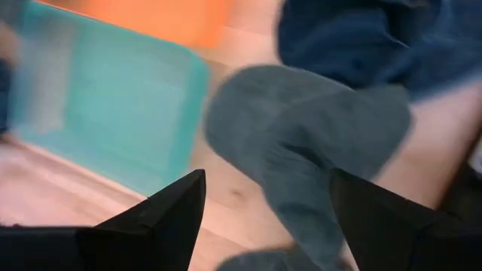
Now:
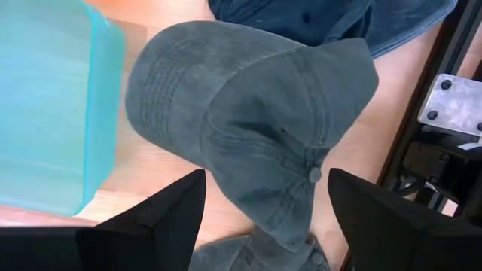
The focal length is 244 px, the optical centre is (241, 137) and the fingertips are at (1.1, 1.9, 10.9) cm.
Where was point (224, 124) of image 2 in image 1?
[274, 142]
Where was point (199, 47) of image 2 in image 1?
[263, 84]
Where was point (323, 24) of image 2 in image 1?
[371, 70]
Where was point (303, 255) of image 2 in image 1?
out of view
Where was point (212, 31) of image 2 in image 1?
[275, 74]
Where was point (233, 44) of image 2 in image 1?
[290, 85]
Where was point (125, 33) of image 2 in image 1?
[211, 68]
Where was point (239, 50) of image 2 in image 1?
[295, 90]
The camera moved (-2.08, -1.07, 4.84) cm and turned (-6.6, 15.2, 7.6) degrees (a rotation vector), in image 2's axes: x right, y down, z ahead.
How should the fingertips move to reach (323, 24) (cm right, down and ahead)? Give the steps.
Match in image 1: (371, 70)
Lens distortion: small
Without the rotation = (371, 70) rotated by (6.6, -15.2, -7.6) degrees = (289, 35)
Disparity in x = 289 - 323 = -34 px
Pixels from centre = 289 - 241 = 48 px
Depth = (focal length * move right - pixels from centre * move ahead) / disparity = (244 * (-2.08) - 48 * 4.84) / (-34) = (-507.52 - 232.32) / (-34) = -739.84 / (-34) = 21.8 cm
Right of the camera = (x - centre x) * depth / focal length = (323 - 241) * 21.8 / 244 = 7.3 cm
Down from the camera = (y - centre y) * depth / focal length = (24 - 137) * 21.8 / 244 = -10.1 cm
From the fingertips = (right, down, depth) - fingertips = (7.3, -10.1, 21.8) - (1.1, 1.9, 10.9) = (6.2, -12.0, 10.9) cm
Between the fingers? no
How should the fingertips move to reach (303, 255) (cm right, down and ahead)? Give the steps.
Match in image 1: out of view, so can't triangulate
Depth by eye ≈ 28.2 cm
Right of the camera ≈ 7.2 cm
Down from the camera ≈ 13.8 cm
From the fingertips = (right, down, depth) - fingertips = (7.2, 13.8, 28.2) - (1.1, 1.9, 10.9) = (6.1, 11.9, 17.3) cm
Between the fingers? no
